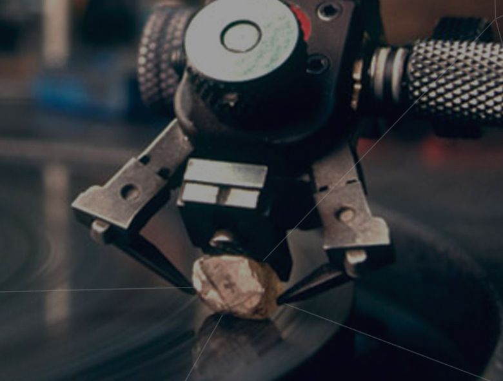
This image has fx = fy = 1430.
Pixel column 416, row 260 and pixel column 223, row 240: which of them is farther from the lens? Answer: The more distant is pixel column 416, row 260.
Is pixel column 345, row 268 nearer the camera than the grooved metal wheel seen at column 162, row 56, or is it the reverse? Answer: Going with pixel column 345, row 268.
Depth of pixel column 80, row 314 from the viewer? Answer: It's roughly 26.1 cm from the lens.
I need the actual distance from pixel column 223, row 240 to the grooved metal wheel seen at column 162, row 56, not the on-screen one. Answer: Estimated: 4.9 cm.
